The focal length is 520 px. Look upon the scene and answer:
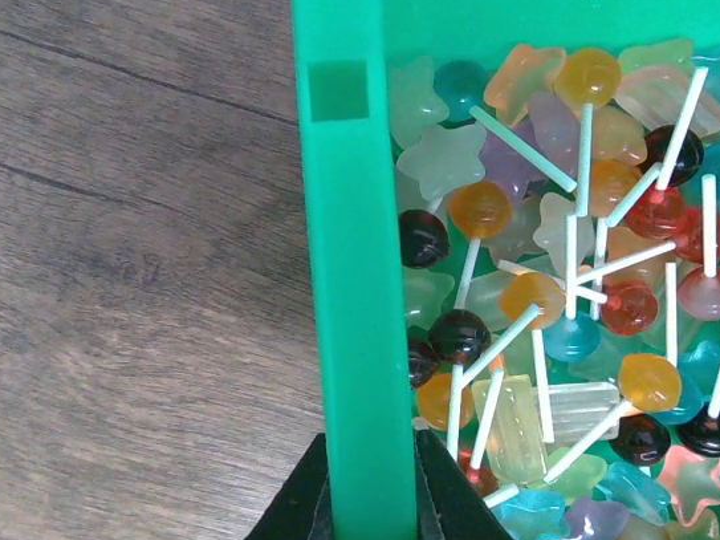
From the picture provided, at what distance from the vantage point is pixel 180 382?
13.8 centimetres

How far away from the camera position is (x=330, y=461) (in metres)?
0.067

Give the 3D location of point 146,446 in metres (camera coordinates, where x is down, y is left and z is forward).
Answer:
(0.047, 0.056, 0.138)

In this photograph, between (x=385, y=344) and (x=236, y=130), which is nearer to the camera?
(x=385, y=344)

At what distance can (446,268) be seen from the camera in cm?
13.3

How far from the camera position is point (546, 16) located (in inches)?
4.72

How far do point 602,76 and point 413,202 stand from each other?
56 mm

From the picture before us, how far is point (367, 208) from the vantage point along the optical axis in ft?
0.210

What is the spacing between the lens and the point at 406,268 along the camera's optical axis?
129mm

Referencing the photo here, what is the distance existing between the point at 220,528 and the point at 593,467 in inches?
3.92

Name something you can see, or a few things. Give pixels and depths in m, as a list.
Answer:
- green bin (342,281): 0.064 m
- wooden table (104,281): 0.135 m
- candies (568,321): 0.129 m

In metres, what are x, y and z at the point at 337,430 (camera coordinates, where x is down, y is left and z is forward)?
(0.020, 0.003, 0.066)

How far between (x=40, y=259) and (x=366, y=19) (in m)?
0.113

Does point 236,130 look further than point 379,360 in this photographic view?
Yes

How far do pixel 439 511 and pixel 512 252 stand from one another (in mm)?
82

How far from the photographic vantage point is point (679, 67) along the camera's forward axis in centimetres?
12.6

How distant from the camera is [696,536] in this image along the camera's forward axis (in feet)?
0.431
